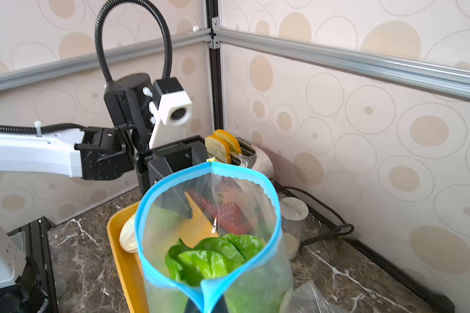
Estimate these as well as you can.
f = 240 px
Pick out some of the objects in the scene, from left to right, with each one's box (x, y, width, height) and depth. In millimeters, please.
1. white oval vegetable: [120, 214, 18, 39], 638 mm
2. yellow bread slice: [213, 129, 29, 26], 665 mm

